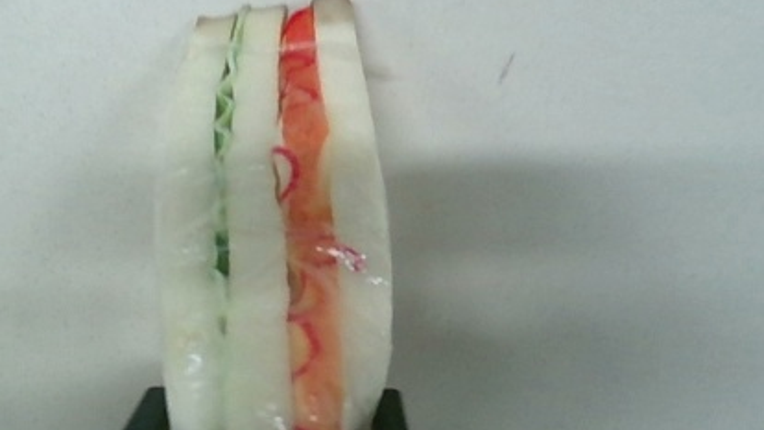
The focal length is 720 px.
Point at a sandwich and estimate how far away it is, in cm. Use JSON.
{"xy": [274, 298], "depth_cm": 14.2}
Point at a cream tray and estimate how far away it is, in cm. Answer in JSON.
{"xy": [657, 111], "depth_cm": 22.4}
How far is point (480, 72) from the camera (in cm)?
21.8
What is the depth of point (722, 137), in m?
0.227
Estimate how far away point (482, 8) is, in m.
0.215
